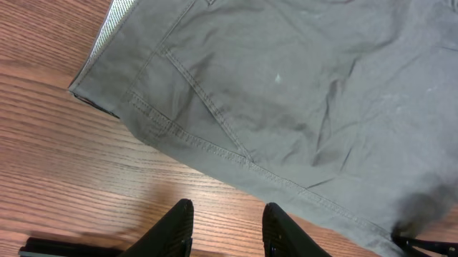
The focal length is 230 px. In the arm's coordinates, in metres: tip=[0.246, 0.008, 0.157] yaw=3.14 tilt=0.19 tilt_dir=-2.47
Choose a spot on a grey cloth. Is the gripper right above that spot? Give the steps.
Grey cloth: pixel (291, 93)
Where the gripper would land: (207, 113)
Error right in the picture ~ 0.090 m
Error up in the picture ~ 0.019 m
Picture right, in the arm's axes = (cos(yaw), sin(yaw)) = (cos(3.14), sin(3.14)) = (-1.000, 0.002)
Picture up, in the arm's axes = (-sin(yaw), cos(yaw)) = (-0.002, -1.000)
Move = error right * picture right + error up * picture up = 0.090 * (-1.000, 0.002) + 0.019 * (-0.002, -1.000) = (-0.090, -0.019) m
Target = tip + move = (0.246, 0.008) + (-0.090, -0.019) = (0.156, -0.011) m
Length of the move = sqrt((-0.090)**2 + (-0.019)**2) = 0.092 m
Lined up (within 0.02 m)? 0.092 >= 0.02, so no
